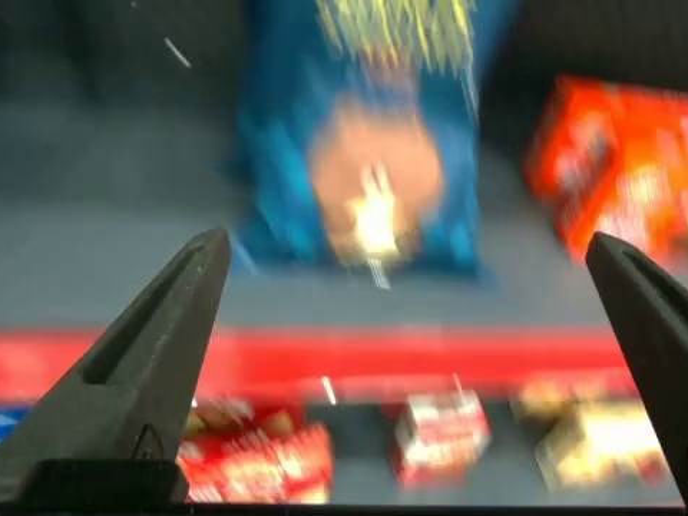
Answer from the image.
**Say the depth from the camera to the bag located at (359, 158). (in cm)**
~29.2 cm

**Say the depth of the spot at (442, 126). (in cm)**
~29.8 cm

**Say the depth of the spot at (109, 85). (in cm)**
~46.8 cm

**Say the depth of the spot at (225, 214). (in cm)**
~38.1 cm

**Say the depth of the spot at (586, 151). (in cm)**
~44.0 cm

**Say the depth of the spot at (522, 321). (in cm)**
~33.7 cm

